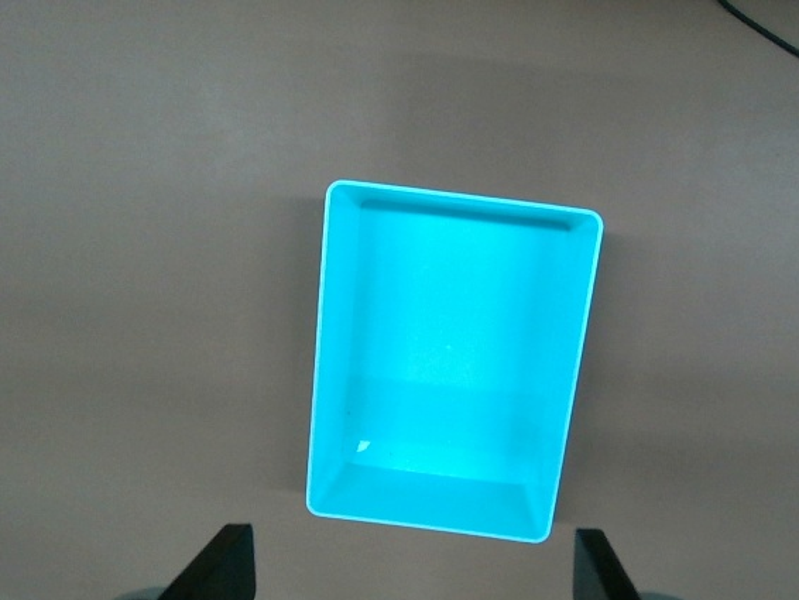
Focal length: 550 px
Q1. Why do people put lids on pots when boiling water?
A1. A lid traps heat, so the water boils faster.

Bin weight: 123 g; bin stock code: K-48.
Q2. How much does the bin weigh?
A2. 123 g

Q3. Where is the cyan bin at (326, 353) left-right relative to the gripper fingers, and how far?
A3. About 10.8 centimeters to the left.

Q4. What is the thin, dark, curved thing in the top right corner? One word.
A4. Cable

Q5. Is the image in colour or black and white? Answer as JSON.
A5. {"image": "colour"}

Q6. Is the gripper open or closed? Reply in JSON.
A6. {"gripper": "open"}

